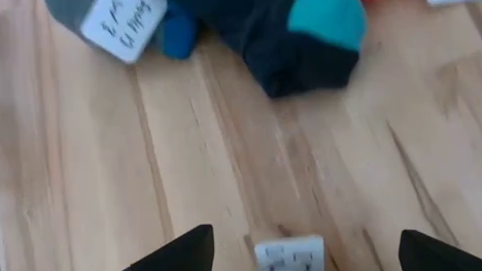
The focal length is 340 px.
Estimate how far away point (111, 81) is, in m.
0.250
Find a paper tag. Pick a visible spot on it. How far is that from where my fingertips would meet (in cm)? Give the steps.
Where the fingertips would meet: pixel (310, 242), depth ≈ 10.9 cm
Paper tag: pixel (290, 252), depth ≈ 17.3 cm
Ahead = object depth − fingertip depth = 17.3 − 10.9 = 6.4 cm
Right of the fingertips ≈ -0.4 cm
Down from the fingertips ≈ 1.6 cm
Distance = √(ahead² + right² + down²) = √(6.4² + (-0.4)² + 1.6²) = 6.6 cm
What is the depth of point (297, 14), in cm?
17.2
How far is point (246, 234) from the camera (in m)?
0.212
